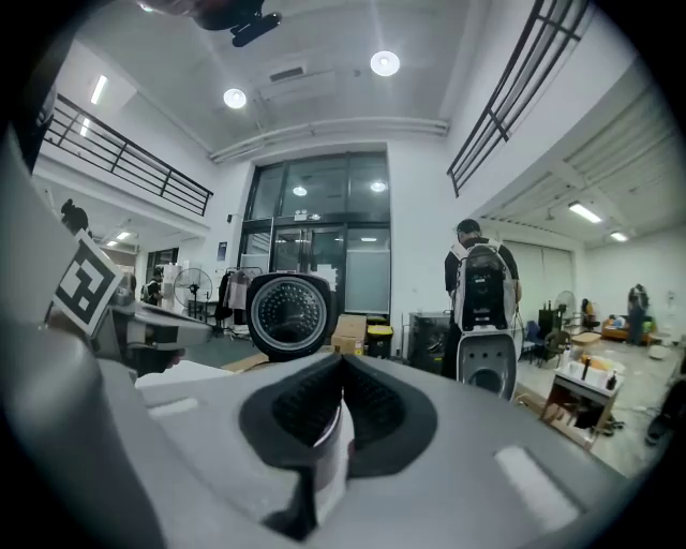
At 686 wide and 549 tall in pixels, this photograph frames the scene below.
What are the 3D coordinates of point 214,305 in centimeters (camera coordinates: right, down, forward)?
(-287.2, 66.6, 299.6)

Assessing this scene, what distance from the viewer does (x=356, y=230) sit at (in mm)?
3220

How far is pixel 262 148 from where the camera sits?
3223 mm

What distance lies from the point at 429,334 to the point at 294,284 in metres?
1.992

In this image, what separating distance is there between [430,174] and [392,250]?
6.063 feet

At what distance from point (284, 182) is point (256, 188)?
34.64 inches

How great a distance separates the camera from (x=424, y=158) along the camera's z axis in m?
2.824

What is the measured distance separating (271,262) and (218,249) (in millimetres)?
1457

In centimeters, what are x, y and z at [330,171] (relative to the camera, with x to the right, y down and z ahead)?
(-33.0, -248.9, 347.2)

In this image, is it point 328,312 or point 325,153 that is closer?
point 328,312

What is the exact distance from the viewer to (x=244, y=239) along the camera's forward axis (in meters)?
3.554

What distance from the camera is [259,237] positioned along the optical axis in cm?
352.1

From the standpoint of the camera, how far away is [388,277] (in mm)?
3052

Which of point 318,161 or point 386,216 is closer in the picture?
point 386,216

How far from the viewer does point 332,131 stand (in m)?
2.964

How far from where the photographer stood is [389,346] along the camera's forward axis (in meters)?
2.358

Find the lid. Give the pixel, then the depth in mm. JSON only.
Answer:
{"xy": [287, 310], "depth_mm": 470}

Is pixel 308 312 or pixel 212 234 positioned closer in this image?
pixel 308 312
